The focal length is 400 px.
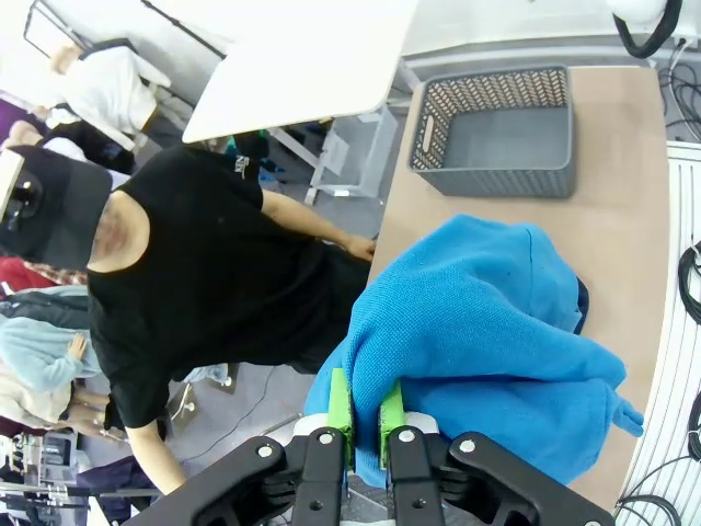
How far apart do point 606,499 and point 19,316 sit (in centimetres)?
220.4

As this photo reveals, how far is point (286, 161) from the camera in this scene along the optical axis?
2259 millimetres

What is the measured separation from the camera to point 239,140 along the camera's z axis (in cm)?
213.7

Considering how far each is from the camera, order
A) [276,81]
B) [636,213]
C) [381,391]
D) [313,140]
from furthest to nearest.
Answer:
[313,140], [276,81], [636,213], [381,391]

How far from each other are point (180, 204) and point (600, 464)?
2.717 ft

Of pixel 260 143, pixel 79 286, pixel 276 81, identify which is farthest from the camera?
pixel 260 143

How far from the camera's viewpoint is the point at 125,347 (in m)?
0.586

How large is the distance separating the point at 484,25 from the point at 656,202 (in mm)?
1663

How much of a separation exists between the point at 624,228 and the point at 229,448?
2363 millimetres

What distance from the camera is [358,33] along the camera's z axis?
1.161m

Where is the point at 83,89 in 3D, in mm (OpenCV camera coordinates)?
(-2026, -1324, 2308)

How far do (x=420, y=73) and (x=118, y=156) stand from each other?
6.628 feet

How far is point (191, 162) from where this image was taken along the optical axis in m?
0.679

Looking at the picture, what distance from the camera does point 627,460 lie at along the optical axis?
459 millimetres

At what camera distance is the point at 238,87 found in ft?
5.104

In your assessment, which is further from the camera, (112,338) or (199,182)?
(199,182)

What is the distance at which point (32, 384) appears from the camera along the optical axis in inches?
51.83

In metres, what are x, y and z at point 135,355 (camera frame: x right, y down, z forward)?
(-0.369, 0.155, 0.597)

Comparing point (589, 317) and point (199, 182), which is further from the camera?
point (199, 182)

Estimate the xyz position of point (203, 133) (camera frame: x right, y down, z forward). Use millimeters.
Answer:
(-659, -582, 1617)

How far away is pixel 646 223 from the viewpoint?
0.543 meters

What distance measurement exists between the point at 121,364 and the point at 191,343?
136mm

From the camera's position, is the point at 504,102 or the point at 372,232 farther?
the point at 372,232
